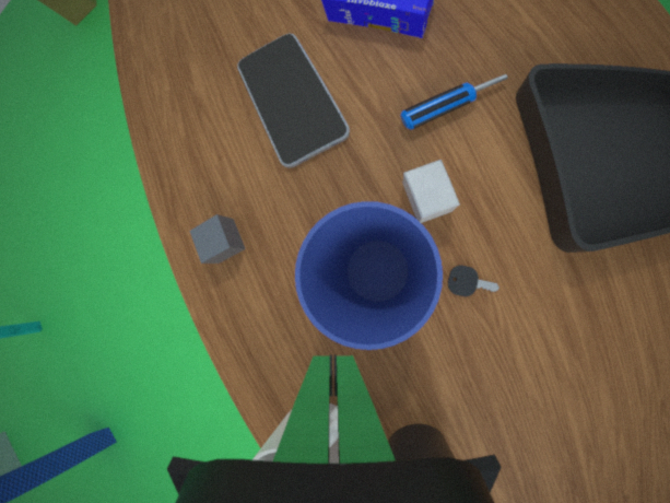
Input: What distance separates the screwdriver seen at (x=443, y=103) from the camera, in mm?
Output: 271
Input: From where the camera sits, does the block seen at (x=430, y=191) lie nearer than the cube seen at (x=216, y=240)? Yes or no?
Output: yes
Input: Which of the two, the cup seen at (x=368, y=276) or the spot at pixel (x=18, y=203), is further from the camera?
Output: spot at pixel (x=18, y=203)
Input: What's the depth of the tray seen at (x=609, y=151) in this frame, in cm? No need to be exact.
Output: 25
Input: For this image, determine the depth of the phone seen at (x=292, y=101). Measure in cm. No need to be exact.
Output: 31
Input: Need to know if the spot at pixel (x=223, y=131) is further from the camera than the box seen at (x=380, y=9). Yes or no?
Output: yes
